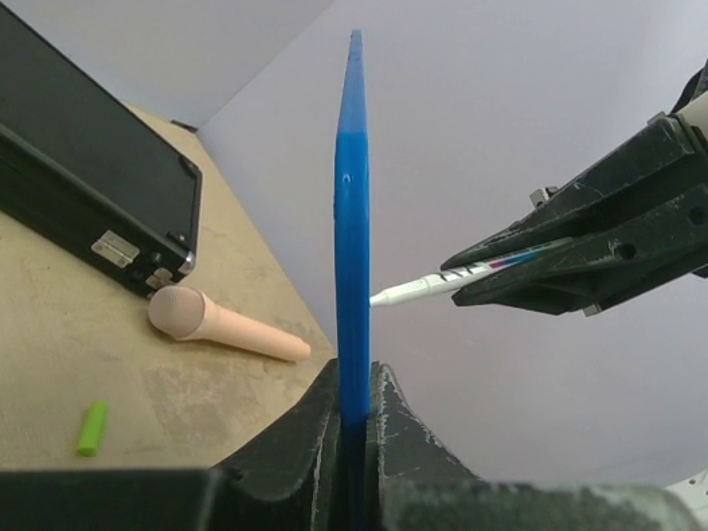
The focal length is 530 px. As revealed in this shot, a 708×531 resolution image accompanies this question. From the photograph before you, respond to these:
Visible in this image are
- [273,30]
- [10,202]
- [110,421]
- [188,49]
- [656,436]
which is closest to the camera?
[110,421]

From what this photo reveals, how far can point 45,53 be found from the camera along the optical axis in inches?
20.72

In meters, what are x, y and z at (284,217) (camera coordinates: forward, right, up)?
(0.887, -0.115, 0.080)

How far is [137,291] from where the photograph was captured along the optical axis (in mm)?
495

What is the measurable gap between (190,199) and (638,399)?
631mm

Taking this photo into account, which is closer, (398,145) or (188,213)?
(188,213)

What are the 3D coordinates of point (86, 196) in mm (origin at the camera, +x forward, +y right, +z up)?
(438, -215, 55)

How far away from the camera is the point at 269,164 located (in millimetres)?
903

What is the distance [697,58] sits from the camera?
68.8 cm

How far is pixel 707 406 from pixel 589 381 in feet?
0.500

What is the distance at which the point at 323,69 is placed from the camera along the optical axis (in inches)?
34.65

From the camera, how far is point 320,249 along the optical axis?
862 millimetres

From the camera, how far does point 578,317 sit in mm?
719

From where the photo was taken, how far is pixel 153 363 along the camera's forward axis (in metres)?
0.457

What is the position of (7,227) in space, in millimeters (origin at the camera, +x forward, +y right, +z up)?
(428, -271, 29)

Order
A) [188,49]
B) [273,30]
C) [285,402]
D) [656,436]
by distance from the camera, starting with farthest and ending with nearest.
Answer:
1. [273,30]
2. [188,49]
3. [656,436]
4. [285,402]

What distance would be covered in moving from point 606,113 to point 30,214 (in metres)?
0.702

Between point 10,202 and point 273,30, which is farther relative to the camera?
point 273,30

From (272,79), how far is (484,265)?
760 millimetres

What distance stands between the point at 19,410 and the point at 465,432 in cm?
59.2

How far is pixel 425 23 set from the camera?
32.46 inches

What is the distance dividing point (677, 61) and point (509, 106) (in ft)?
0.757
